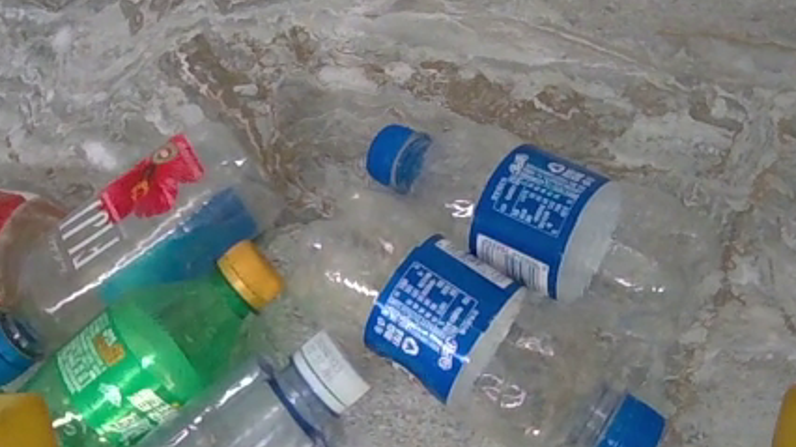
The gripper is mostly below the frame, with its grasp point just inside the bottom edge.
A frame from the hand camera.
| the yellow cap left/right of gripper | left |
